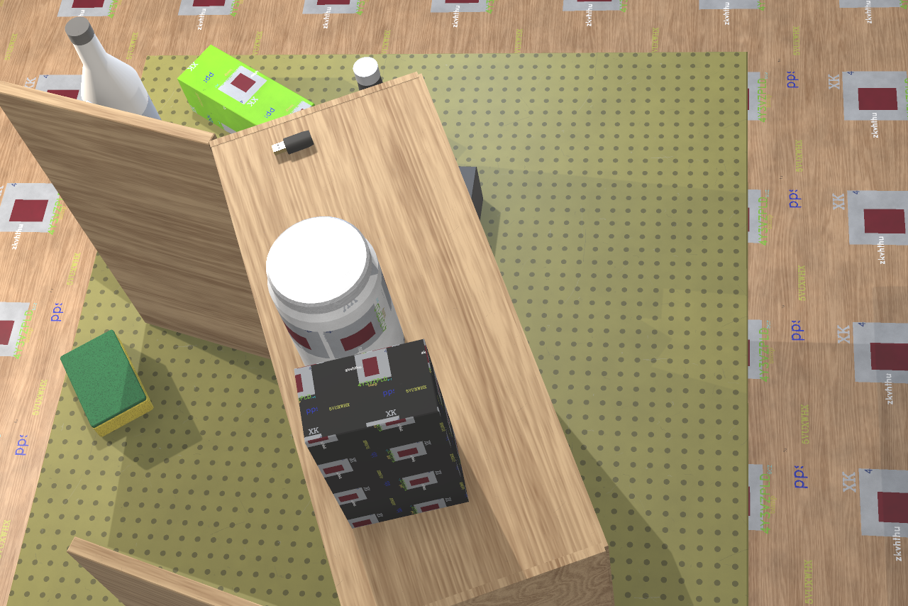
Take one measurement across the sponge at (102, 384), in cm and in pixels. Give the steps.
True size ≈ 7.7 cm
Edges: (78, 397), (134, 369)
Size in the image = √((134 − 78)² + (397 − 369)²) = 63 px
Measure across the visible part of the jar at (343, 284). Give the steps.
True size ≈ 8.5 cm
Edges: (277, 308), (382, 271)
Size in the image = √((382 − 277)² + (308 − 271)²) = 111 px
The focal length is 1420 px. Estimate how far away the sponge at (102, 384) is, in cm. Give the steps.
Depth = focal length × true size ÷ size in the image = 1420 × 7.7 ÷ 63 = 173.6 cm
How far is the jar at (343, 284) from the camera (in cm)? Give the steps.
Depth = focal length × true size ÷ size in the image = 1420 × 8.5 ÷ 111 = 108.7 cm
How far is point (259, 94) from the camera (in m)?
1.890
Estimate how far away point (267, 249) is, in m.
1.267
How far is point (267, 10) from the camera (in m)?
3.024
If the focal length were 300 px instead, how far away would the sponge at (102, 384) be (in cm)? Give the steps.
Depth = focal length × true size ÷ size in the image = 300 × 7.7 ÷ 63 = 36.7 cm
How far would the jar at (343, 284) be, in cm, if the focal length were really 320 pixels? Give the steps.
Depth = focal length × true size ÷ size in the image = 320 × 8.5 ÷ 111 = 24.5 cm
